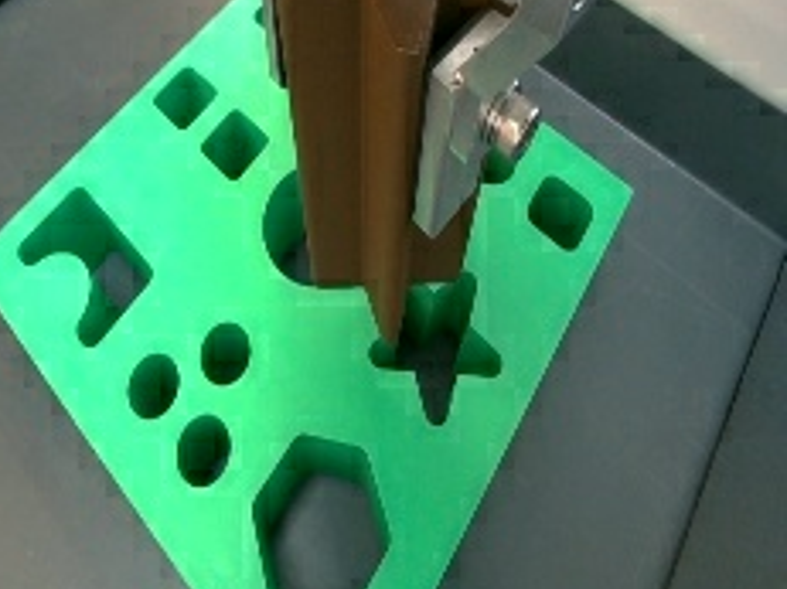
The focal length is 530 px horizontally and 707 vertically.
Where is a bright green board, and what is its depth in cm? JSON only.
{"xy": [182, 182], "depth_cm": 26.7}
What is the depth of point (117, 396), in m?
0.223
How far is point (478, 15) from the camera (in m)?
0.115
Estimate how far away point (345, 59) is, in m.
0.131
